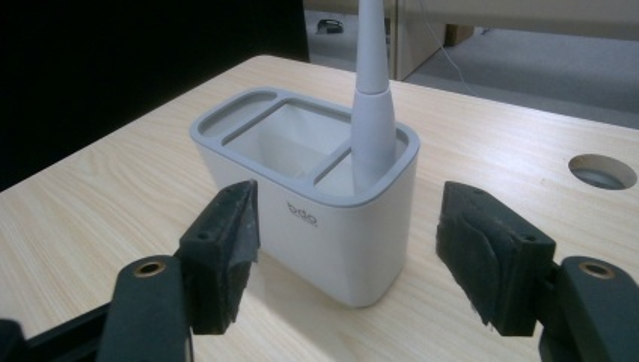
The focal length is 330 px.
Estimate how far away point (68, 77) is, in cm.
74.3
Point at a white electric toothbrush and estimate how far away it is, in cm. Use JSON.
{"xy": [374, 131], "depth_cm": 16.2}
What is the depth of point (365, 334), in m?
0.220
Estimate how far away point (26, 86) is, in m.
0.688
